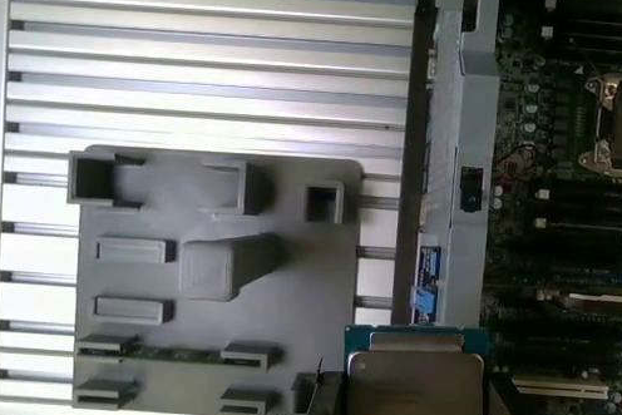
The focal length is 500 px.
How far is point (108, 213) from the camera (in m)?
0.38
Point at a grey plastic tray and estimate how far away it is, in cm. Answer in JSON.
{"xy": [217, 270], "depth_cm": 24.8}
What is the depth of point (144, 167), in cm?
38.3
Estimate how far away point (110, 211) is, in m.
0.38
